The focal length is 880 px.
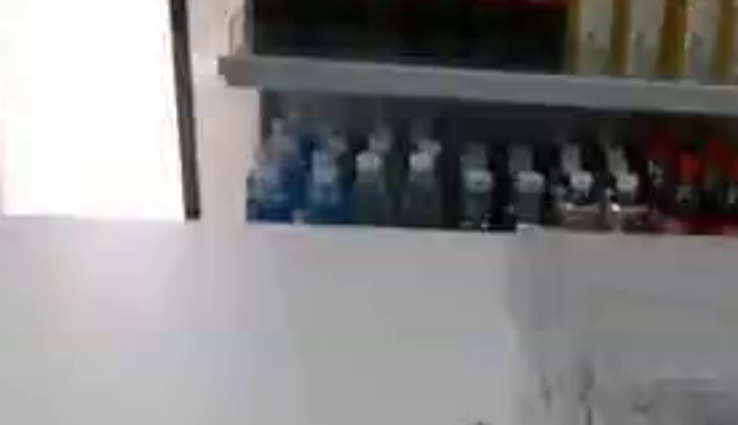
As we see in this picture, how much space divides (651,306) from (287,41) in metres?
0.891

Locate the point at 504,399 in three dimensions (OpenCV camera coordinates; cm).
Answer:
(4.9, 6.7, 31.3)

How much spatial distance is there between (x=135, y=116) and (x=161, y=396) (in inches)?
63.93

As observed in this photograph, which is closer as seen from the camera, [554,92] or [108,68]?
[554,92]

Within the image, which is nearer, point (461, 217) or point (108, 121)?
point (461, 217)

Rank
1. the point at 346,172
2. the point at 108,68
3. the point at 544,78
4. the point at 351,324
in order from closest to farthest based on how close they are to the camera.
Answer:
the point at 351,324 → the point at 544,78 → the point at 346,172 → the point at 108,68

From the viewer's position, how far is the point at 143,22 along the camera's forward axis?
1.810m

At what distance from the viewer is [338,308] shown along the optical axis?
1.247 feet

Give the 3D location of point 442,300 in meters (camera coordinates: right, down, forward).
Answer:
(0.033, 0.039, 0.386)

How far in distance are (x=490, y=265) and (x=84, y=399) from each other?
0.605 ft

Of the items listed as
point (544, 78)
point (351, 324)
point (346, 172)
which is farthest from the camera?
point (346, 172)

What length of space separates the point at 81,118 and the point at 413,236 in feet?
5.142

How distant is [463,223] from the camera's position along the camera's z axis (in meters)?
1.241

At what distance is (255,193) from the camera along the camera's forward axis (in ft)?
4.107

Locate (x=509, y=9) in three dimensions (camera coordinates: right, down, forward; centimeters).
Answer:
(18.6, -26.7, 115.0)

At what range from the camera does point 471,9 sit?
3.779 feet

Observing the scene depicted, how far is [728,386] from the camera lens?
316 millimetres

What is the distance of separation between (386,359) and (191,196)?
854 millimetres

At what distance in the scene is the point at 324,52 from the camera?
1.180 m

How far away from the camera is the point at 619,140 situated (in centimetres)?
135.8

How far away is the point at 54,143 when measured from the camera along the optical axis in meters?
1.917

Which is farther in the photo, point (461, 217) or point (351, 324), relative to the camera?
point (461, 217)

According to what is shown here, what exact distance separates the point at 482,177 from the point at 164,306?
86.8 cm
